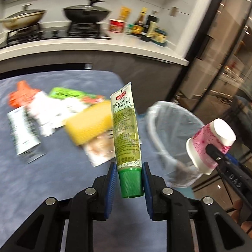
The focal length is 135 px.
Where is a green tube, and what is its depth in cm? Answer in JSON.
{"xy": [126, 128], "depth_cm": 12.9}
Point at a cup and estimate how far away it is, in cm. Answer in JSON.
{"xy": [202, 147], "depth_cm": 21.2}
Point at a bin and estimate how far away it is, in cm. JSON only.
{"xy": [172, 128], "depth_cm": 50.6}
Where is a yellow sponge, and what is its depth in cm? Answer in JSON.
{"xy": [89, 124], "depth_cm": 25.0}
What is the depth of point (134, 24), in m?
0.839
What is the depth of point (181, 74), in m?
0.921
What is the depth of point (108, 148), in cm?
27.8
